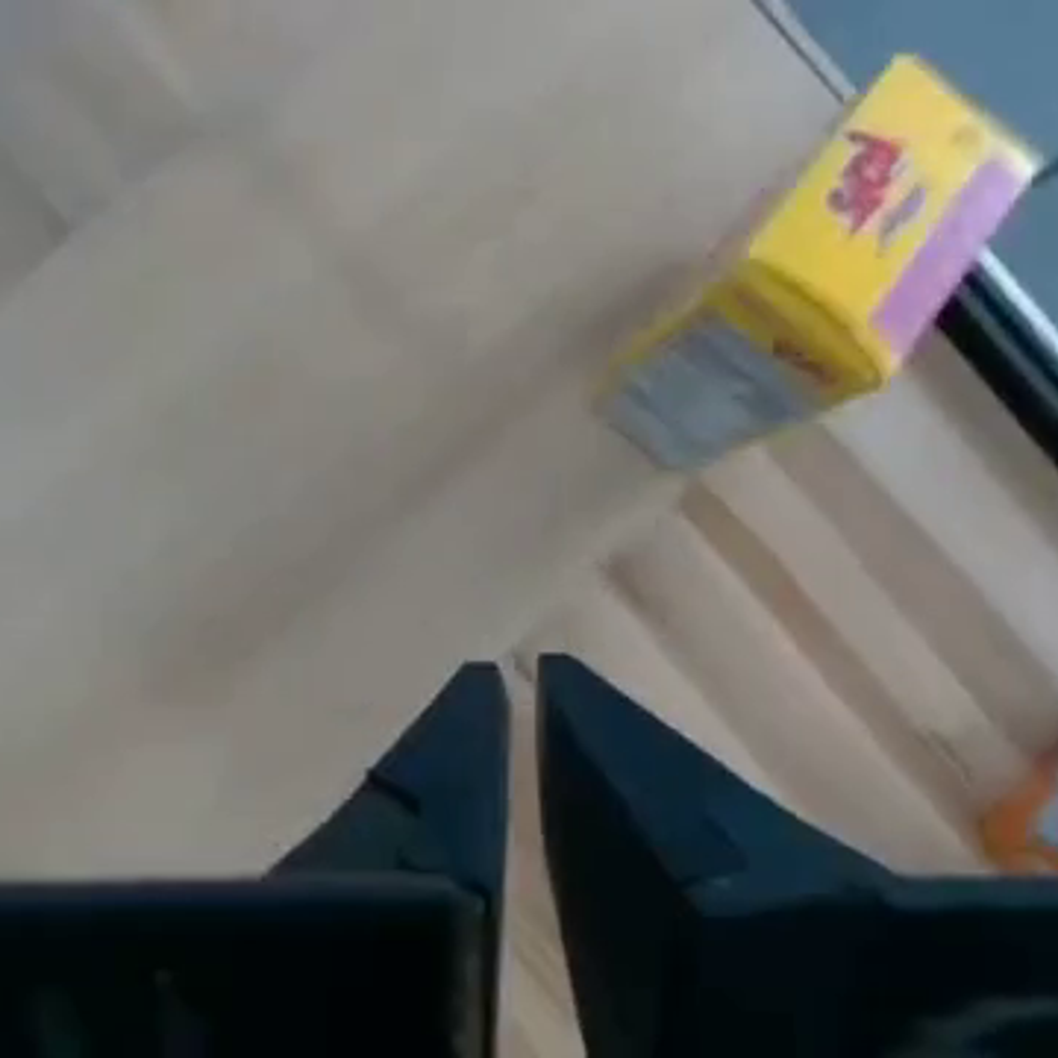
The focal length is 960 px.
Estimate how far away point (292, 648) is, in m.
0.302
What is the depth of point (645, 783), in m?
0.074
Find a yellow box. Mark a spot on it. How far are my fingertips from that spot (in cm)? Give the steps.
Where the fingertips would meet: at (529, 693), depth ≈ 10.9 cm
Yellow box: at (789, 336), depth ≈ 21.1 cm
Ahead = object depth - fingertip depth = 21.1 - 10.9 = 10.2 cm
Right of the fingertips ≈ 6.7 cm
Down from the fingertips ≈ -6.2 cm
Total distance = sqrt(ahead^2 + right^2 + down^2) = sqrt(10.2^2 + 6.7^2 + (-6.2)^2) = 13.7 cm
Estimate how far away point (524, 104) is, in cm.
33.2
